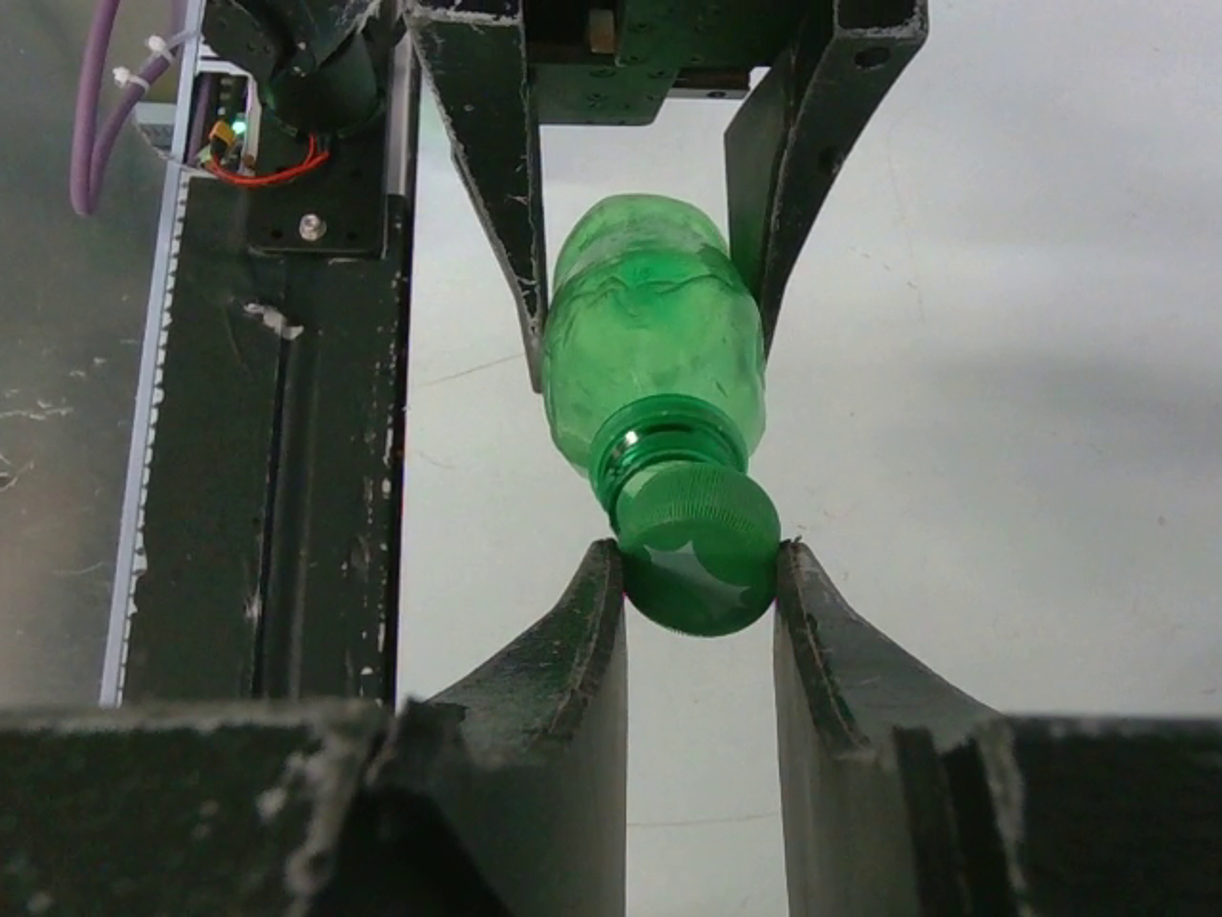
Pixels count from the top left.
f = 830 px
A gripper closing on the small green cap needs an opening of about 0.026 meters.
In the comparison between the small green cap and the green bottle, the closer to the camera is the small green cap.
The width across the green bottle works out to 0.050 meters.
